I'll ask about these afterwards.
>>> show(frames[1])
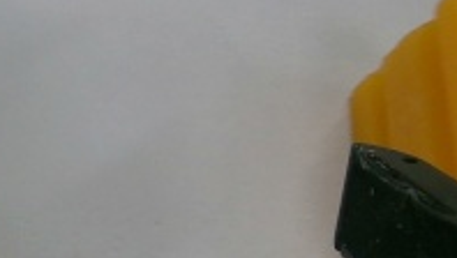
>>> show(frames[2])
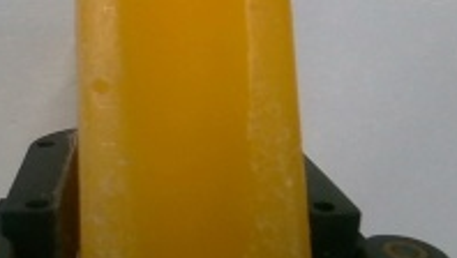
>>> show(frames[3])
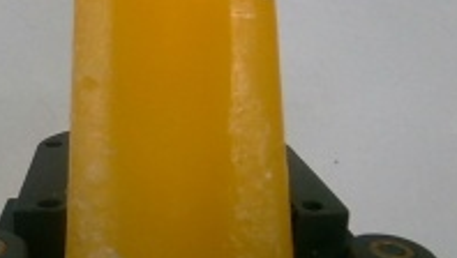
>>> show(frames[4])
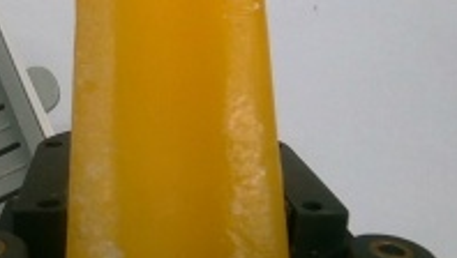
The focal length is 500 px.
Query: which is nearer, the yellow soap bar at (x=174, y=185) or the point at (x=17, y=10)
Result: The yellow soap bar at (x=174, y=185).
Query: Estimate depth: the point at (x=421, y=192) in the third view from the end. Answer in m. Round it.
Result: 0.15 metres.
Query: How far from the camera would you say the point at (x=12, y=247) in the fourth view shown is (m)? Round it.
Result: 0.07 metres.
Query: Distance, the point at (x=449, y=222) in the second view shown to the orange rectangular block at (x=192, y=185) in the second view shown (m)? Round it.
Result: 0.11 metres.
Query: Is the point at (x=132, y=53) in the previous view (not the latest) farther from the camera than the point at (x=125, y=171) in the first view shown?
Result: No.
